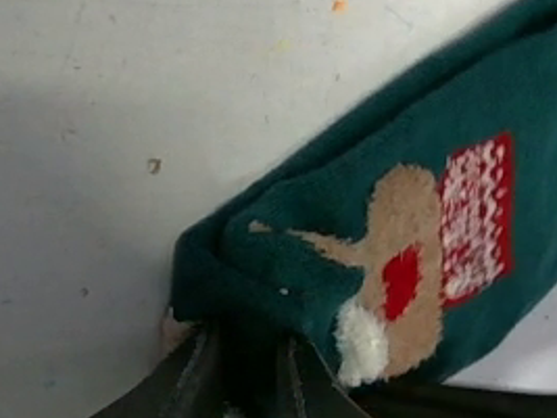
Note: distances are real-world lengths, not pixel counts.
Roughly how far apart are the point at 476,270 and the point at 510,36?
0.052 meters

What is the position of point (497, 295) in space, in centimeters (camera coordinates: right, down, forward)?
(5.3, 2.1, 19.9)

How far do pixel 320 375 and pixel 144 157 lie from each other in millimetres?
43

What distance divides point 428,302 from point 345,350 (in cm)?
3.0

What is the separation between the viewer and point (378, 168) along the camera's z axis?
0.505ft

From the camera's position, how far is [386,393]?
0.589ft

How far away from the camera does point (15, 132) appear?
0.111m

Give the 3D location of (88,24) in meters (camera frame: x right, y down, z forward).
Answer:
(-0.026, -0.025, 0.112)

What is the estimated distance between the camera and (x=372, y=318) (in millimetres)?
162

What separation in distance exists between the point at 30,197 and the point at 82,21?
0.026m

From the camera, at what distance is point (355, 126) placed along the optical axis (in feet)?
0.511

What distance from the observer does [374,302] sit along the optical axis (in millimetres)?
163

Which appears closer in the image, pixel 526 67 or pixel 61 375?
pixel 61 375

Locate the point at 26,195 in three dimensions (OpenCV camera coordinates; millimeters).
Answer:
(-36, -2, 116)

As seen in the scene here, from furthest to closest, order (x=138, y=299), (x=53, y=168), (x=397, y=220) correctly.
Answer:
(x=397, y=220) > (x=138, y=299) > (x=53, y=168)

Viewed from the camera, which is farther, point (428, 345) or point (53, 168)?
point (428, 345)

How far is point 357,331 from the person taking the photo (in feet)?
0.516

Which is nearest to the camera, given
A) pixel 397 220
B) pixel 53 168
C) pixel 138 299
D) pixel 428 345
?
pixel 53 168

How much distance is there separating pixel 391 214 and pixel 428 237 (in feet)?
0.049

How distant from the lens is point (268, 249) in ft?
0.463

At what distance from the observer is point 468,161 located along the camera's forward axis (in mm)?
170

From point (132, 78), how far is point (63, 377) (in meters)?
0.051
